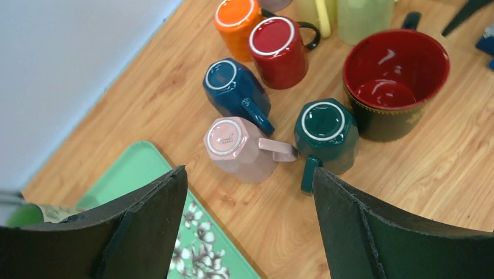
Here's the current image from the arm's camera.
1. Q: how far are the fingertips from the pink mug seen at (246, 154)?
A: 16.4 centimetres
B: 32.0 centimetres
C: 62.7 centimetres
A
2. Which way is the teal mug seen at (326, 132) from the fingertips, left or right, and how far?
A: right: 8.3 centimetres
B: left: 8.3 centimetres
A
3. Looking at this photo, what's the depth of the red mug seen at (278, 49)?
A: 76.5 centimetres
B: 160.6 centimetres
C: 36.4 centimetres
C
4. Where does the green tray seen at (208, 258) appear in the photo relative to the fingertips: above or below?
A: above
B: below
B
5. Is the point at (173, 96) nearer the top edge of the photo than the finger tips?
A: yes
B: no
A
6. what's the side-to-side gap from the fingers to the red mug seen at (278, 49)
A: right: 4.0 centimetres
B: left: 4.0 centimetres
A
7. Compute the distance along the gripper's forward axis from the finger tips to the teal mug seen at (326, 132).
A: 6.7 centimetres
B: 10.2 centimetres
B
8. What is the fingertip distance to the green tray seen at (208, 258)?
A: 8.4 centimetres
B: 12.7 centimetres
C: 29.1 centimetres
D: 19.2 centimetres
C
